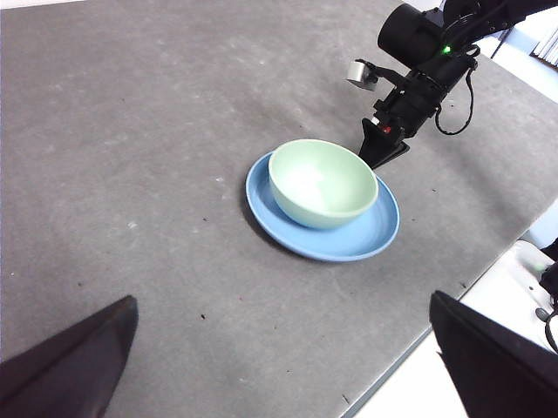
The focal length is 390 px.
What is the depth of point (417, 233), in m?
0.536
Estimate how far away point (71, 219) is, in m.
0.432
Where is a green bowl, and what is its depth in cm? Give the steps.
Location: (323, 183)
Endpoints: (270, 184), (377, 184)
Size in pixels = 377 - 270 = 107 px
Real size: about 13.9 cm
Depth = focal length * real size / size in pixels = 390 * 13.9 / 107 = 50.7 cm
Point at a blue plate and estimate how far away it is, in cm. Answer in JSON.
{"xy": [359, 239], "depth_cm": 49.7}
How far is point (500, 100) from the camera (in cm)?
82.2
